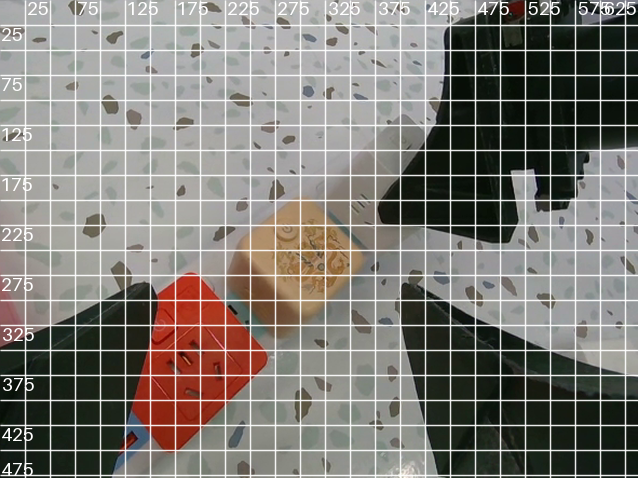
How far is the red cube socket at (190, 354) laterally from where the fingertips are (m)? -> 0.041 m to the left
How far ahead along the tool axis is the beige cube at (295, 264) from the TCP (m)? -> 0.053 m
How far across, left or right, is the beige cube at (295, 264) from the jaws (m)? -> 0.007 m to the right
